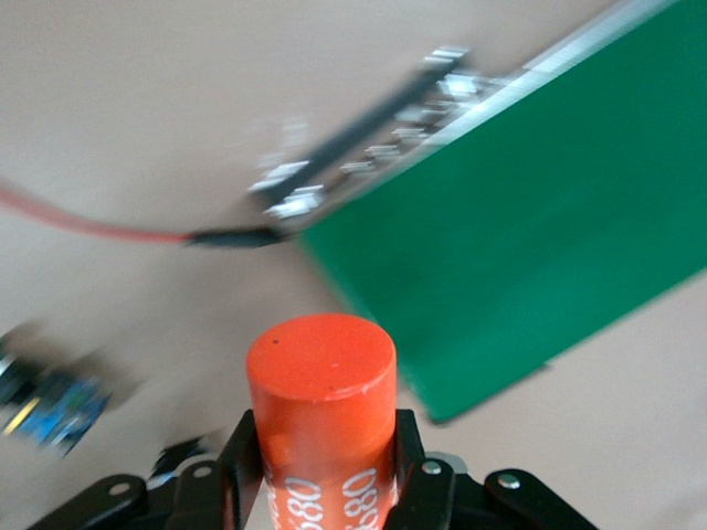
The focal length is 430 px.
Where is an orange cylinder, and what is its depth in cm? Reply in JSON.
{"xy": [320, 369], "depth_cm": 12.2}
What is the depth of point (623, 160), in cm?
20.7
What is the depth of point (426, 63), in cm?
24.4
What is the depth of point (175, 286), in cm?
27.7
